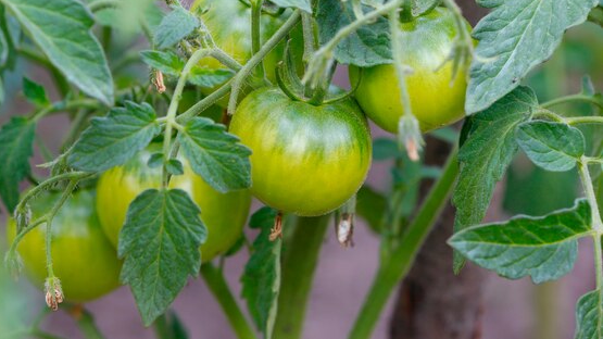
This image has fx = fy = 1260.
Taking its longest dimension, the unripe tomato at 202,195 measures about 69 millimeters.
Taking its longest dimension, the green leaf at 487,154 measures about 79 millimeters.
Measured from the camera, the unripe tomato at 202,195 is 566 millimeters away.
A grasp on the green stem at 175,108 requires a jaw opening of about 4 millimeters.
The distance between the lens and the green leaf at 487,154 is 521 millimeters.
